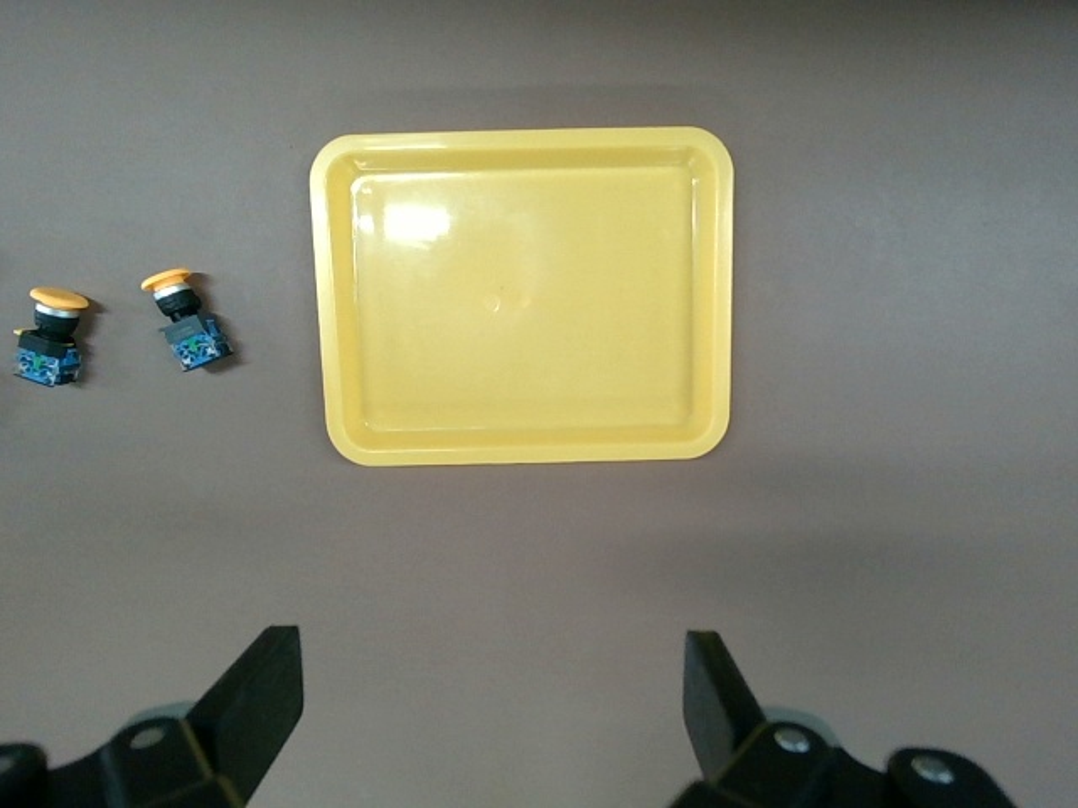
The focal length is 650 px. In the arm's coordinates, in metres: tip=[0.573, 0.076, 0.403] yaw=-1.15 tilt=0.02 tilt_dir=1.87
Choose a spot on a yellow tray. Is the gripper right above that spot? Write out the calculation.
Yellow tray: at (522, 438)
Going straight down, the gripper lands at: (533, 421)
Gap right in the image ≈ -0.009 m
Gap up in the image ≈ -0.013 m
Image right, in the arm's axes = (cos(yaw), sin(yaw)) = (cos(-1.15), sin(-1.15)) = (0.408, -0.913)
Image up, in the arm's axes = (-sin(yaw), cos(yaw)) = (0.913, 0.408)
Move = gap right × image right + gap up × image up = -0.009 × (0.408, -0.913) + (-0.013) × (0.913, 0.408) = (-0.016, 0.003) m
Target = tip + move = (0.573, 0.076) + (-0.016, 0.003) = (0.557, 0.079) m
Distance to move = √((-0.016)² + 0.003²) = 0.016 m
Lined up (within 0.02 m)? 0.016 < 0.02, so yes
